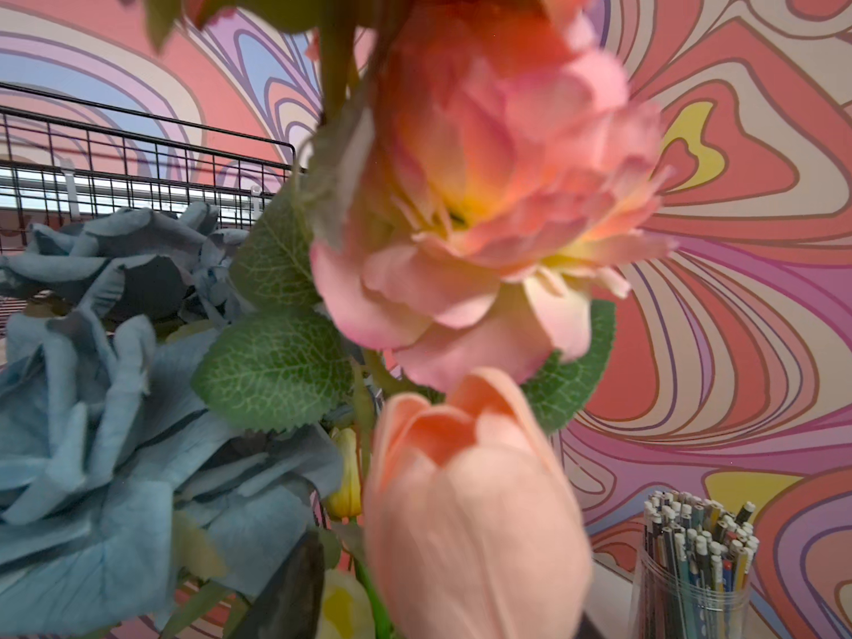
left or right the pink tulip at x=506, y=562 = right
